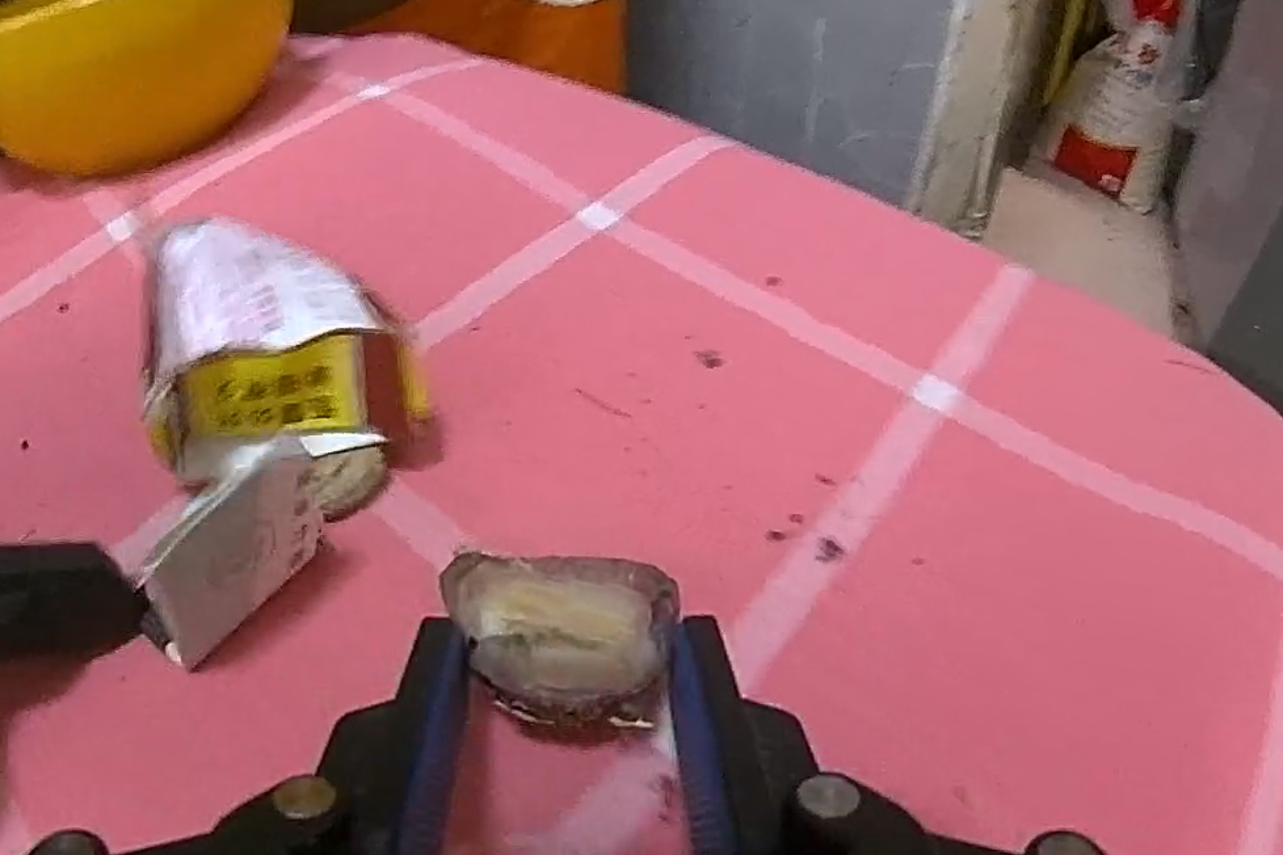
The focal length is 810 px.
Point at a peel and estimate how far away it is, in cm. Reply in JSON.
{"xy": [563, 630], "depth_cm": 11.2}
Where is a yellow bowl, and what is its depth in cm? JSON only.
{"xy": [120, 50], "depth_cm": 19.8}
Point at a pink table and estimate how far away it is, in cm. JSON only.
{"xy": [901, 451], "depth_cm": 16.6}
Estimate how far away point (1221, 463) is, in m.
0.149
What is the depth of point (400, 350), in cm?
15.6
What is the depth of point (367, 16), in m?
0.377
